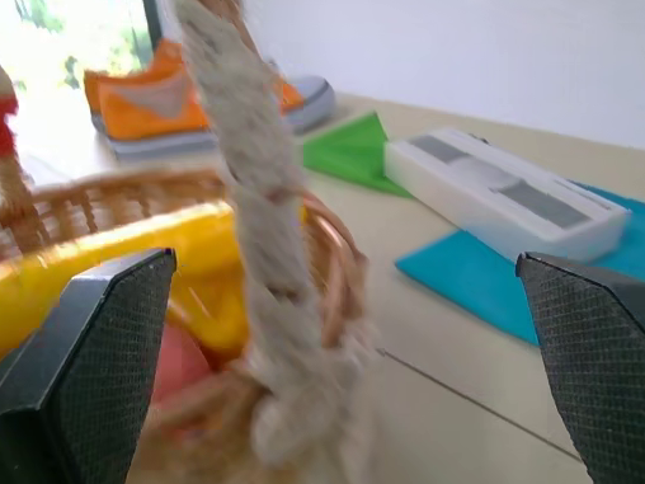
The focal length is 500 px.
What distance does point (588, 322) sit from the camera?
0.08 m

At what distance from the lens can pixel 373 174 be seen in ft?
1.54

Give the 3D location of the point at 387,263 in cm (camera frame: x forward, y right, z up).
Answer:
(36.2, 4.6, -1.6)

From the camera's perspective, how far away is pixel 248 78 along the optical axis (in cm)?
10.0

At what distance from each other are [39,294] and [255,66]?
146 mm

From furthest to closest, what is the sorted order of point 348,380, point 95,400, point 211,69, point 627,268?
point 627,268
point 348,380
point 211,69
point 95,400

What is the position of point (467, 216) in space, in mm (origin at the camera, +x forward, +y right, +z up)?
(376, 107, 19)

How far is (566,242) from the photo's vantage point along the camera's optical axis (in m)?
0.32

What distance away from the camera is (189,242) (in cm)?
21.5

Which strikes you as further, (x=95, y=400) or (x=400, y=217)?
(x=400, y=217)

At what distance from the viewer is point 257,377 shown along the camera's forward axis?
0.12 metres

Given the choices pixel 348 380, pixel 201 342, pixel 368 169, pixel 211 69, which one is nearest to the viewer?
pixel 211 69

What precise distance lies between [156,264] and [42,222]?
201 mm

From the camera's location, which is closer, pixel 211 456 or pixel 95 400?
pixel 95 400

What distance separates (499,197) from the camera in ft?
1.19

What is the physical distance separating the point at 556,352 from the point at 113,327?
73mm

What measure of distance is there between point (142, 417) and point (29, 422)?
2.9 centimetres

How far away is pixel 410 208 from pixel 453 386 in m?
0.20

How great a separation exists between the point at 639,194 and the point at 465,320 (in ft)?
0.74

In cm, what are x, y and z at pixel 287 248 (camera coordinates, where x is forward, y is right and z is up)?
(11.0, -0.8, -0.1)

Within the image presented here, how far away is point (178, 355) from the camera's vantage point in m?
0.19

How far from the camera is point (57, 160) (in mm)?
624

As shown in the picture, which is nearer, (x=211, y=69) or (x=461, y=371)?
(x=211, y=69)
